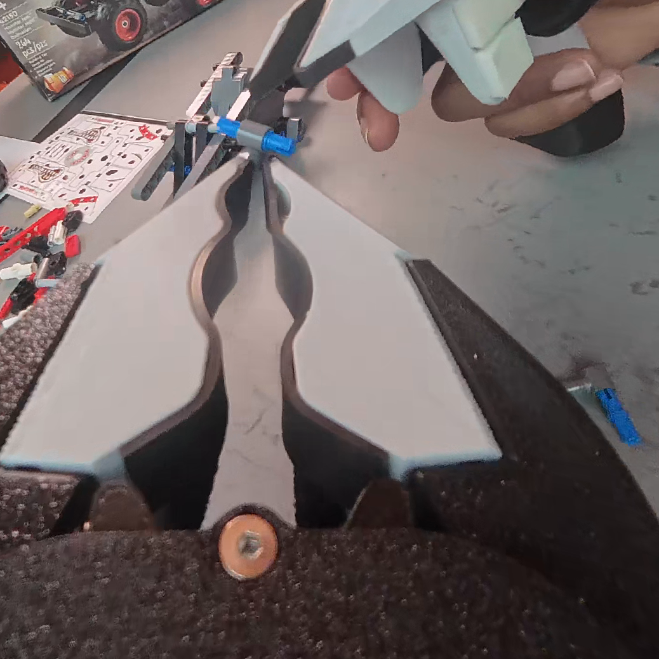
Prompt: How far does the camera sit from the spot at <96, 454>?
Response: 0.066 meters

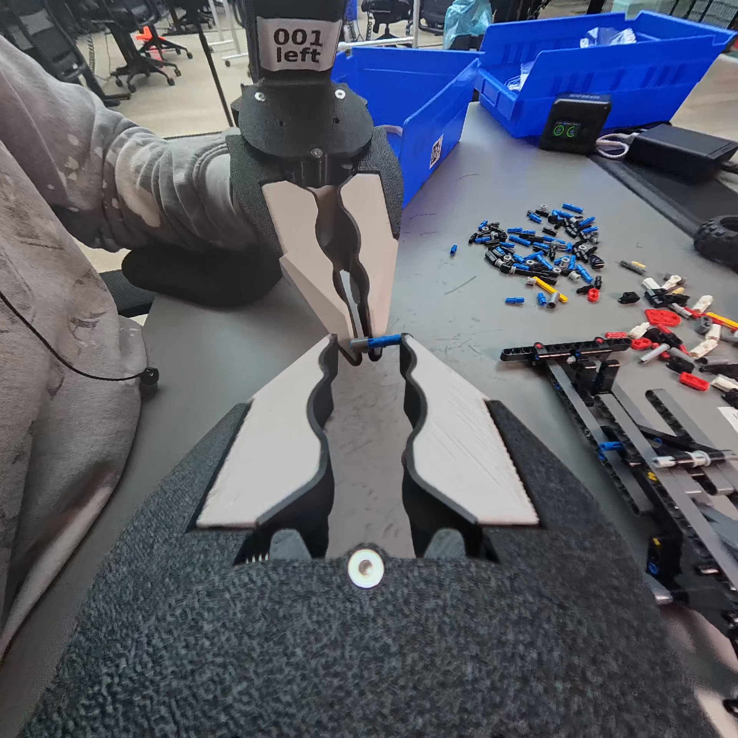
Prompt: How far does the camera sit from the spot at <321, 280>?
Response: 0.154 meters

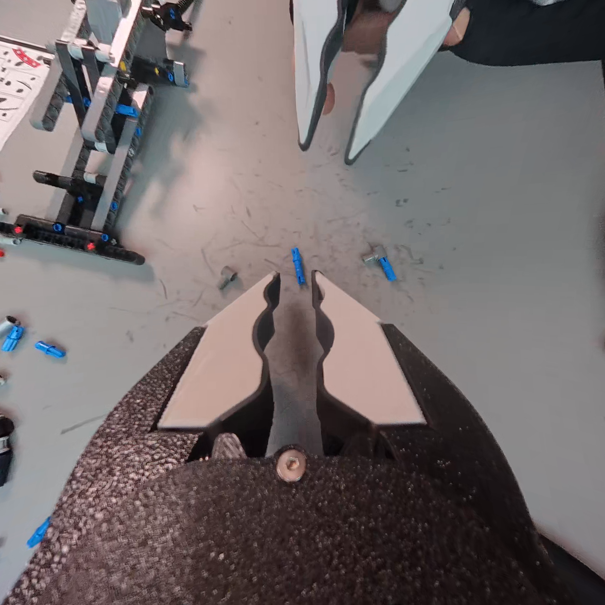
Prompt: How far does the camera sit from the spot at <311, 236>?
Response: 0.176 meters

